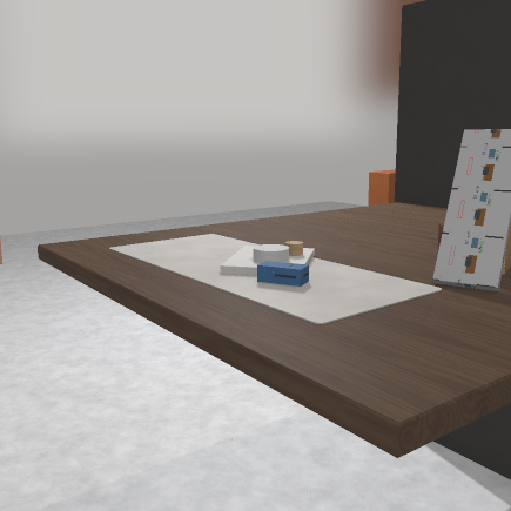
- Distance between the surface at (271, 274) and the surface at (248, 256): 12 cm
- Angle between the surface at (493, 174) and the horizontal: 56 deg
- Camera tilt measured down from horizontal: 12 deg
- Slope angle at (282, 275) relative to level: 90 deg
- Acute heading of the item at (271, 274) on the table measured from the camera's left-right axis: 25 deg
